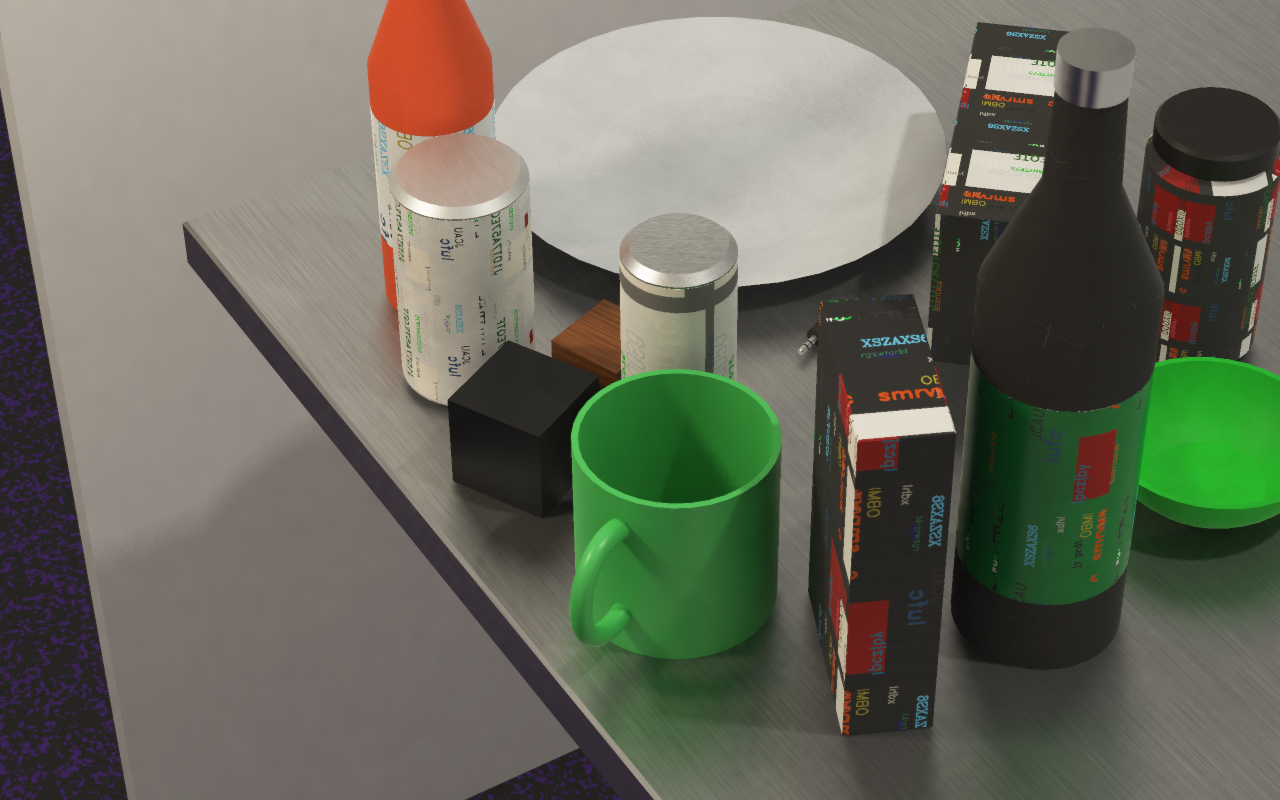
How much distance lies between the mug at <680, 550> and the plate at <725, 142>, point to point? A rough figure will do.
roughly 0.4 m
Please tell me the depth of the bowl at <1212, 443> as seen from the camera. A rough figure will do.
roughly 1.4 m
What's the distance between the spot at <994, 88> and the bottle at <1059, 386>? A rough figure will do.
roughly 0.3 m
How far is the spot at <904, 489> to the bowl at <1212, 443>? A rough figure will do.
roughly 0.3 m
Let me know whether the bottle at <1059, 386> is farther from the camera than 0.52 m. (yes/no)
yes
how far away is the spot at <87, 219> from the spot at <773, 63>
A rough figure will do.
roughly 0.5 m
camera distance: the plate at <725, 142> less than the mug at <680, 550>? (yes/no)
no
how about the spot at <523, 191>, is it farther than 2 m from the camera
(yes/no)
no
